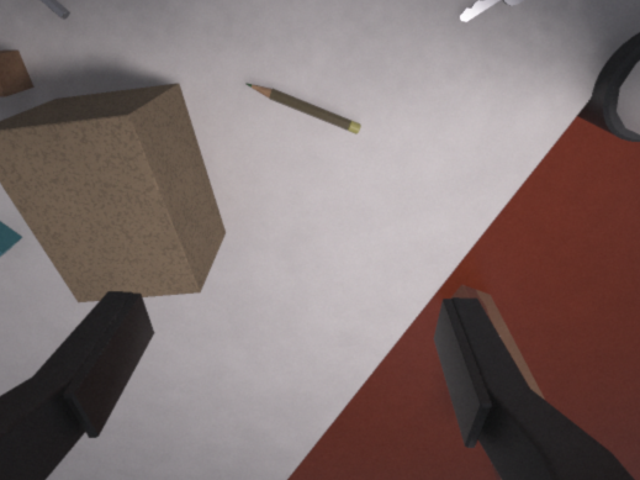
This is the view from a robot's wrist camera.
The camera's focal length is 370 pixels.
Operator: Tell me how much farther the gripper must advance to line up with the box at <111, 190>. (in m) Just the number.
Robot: 0.169
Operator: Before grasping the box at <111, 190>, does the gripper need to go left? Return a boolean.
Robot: True
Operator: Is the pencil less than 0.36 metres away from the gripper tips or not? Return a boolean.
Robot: True
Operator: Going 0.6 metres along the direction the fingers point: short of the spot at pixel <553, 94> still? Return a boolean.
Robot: False
